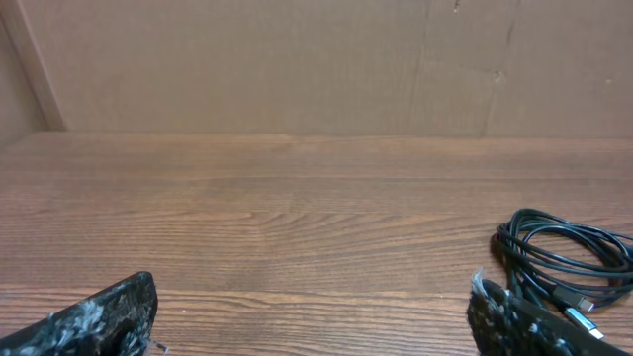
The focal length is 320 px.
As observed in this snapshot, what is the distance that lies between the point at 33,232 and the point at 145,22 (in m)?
0.364

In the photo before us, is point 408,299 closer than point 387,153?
Yes

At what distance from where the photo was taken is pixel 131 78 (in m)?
0.580

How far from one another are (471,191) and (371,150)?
178mm

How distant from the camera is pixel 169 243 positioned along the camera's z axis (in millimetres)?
356

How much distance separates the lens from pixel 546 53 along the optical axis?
545mm

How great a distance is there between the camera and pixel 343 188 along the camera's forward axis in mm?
454

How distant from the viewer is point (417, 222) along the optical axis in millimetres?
388

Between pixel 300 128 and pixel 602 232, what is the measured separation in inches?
18.40

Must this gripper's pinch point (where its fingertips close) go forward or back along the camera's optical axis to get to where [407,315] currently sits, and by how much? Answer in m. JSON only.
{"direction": "forward", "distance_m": 0.183}

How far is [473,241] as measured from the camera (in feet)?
1.177

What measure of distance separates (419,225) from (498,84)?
1.173 ft

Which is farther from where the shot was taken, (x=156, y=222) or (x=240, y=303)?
(x=156, y=222)

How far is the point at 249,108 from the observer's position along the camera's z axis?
603 mm

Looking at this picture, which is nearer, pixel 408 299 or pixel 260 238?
pixel 408 299

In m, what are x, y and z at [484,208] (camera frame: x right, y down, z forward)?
(0.216, 0.038, 0.414)

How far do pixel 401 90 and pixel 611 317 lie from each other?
42.7 cm

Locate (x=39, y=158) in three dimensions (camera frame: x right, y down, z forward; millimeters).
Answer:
(-468, -33, 534)

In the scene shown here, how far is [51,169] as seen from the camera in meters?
0.501

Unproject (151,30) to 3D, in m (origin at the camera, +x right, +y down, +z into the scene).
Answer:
(-0.279, -0.250, 0.537)

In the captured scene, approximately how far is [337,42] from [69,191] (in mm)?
466

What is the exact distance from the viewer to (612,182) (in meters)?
0.467

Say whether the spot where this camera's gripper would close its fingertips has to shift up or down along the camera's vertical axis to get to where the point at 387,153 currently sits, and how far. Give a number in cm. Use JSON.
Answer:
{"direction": "up", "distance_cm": 7.6}

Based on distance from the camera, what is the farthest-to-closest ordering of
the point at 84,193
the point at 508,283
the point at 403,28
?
1. the point at 403,28
2. the point at 84,193
3. the point at 508,283

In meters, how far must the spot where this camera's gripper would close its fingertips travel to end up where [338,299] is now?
0.214

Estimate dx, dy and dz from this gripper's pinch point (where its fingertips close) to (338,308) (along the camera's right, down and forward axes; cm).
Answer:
(2.0, 8.1, 19.0)

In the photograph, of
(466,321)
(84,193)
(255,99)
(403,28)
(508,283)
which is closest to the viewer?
(466,321)
